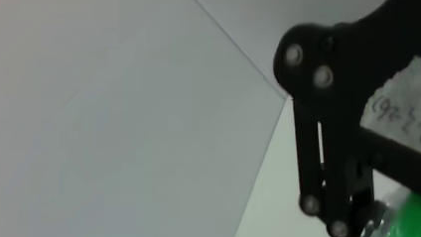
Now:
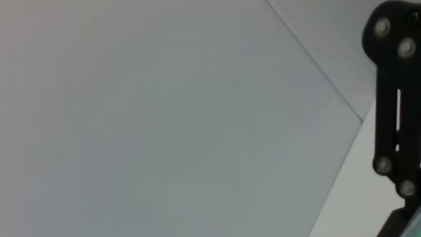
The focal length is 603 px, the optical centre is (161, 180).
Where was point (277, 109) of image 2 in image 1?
[200, 95]
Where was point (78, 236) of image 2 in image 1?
out of view
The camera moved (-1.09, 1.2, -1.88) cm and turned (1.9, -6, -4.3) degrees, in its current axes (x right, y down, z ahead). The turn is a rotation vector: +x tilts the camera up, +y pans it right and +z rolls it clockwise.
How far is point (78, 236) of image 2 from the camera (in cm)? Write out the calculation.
Match in image 1: out of view, so can't triangulate
Estimated depth ≈ 47.1 cm
